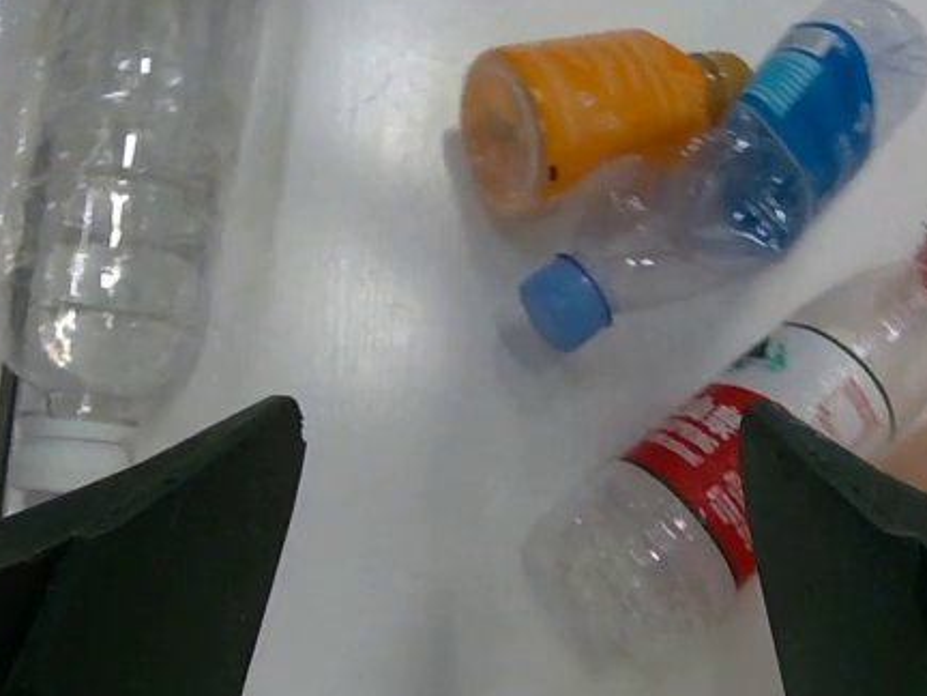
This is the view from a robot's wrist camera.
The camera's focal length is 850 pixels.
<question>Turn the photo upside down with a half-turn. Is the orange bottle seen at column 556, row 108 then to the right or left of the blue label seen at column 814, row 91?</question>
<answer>Right</answer>
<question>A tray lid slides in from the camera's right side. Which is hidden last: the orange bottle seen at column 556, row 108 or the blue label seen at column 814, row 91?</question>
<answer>The orange bottle</answer>
